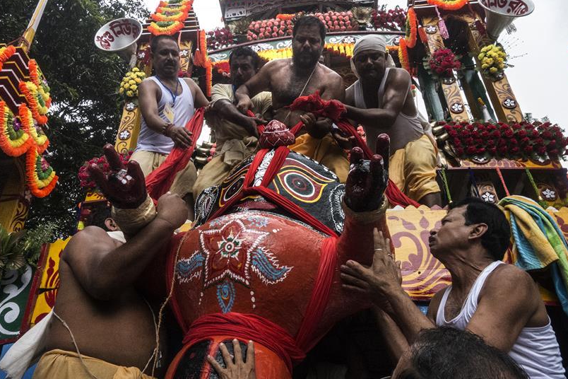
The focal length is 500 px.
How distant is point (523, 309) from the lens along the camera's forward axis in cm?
216

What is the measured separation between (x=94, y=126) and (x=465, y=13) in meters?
9.48

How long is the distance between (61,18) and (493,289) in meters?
12.9

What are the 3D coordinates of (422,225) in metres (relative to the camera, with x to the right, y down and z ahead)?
(0.97, 0.25, 3.46)

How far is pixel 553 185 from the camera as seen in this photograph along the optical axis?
569 centimetres

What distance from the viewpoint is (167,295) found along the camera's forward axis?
8.21 feet

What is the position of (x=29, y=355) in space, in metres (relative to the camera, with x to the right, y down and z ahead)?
(-1.26, 0.82, 2.45)

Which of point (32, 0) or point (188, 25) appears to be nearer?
point (188, 25)

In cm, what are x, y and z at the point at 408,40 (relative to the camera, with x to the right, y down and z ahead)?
(221, -264, 881)

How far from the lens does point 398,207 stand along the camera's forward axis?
12.1ft

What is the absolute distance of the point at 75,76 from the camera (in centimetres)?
1274

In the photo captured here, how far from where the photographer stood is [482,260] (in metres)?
2.52

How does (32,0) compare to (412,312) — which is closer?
(412,312)

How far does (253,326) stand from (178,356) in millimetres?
360

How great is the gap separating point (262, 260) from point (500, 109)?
5803 mm

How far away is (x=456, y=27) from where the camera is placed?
357 inches

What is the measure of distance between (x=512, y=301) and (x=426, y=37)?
275 inches

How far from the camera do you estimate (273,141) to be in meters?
3.12

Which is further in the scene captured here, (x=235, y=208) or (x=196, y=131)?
(x=196, y=131)

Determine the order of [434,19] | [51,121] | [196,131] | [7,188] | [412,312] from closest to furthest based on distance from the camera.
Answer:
[412,312] → [196,131] → [7,188] → [434,19] → [51,121]

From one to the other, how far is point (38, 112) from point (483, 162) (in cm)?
531

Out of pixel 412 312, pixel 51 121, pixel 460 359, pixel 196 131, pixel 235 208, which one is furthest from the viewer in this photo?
pixel 51 121

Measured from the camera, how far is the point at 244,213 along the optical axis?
2589mm
